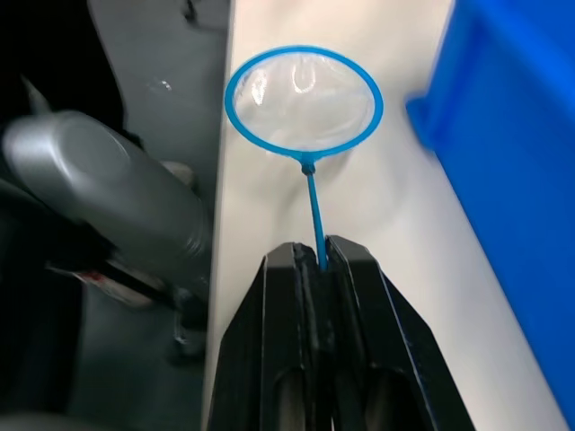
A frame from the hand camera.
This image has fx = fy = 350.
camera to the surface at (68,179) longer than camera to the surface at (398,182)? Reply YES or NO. YES
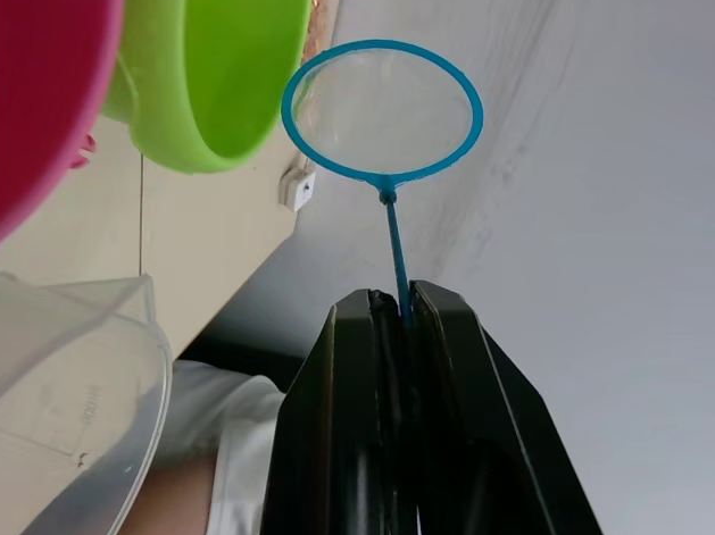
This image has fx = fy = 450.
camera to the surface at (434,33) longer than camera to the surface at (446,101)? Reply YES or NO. YES
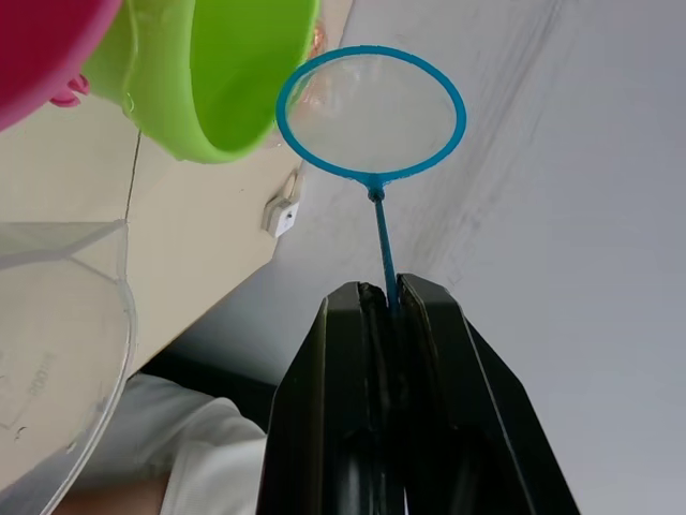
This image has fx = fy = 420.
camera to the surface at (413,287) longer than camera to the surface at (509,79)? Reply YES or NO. NO
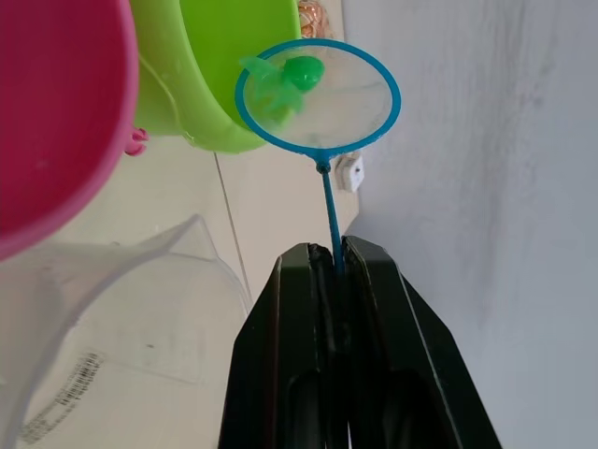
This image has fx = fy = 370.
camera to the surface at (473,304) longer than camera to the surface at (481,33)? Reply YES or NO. YES
